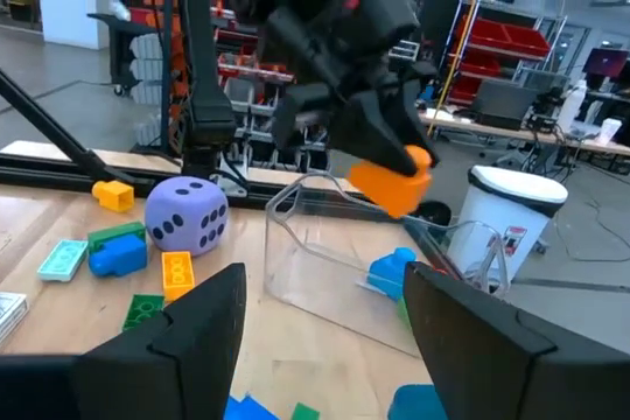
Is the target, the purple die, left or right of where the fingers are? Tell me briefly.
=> Left.
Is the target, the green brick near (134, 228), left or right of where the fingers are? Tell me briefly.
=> Left.
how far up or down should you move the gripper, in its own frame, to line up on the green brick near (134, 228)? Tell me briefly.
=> Move 5.0 in down.
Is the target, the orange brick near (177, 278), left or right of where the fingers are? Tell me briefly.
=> Left.
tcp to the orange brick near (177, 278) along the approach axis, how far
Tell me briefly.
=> Roughly 10.5 in ahead of the tips.
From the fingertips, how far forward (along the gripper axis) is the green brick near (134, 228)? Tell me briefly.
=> That'd be 13.0 in.
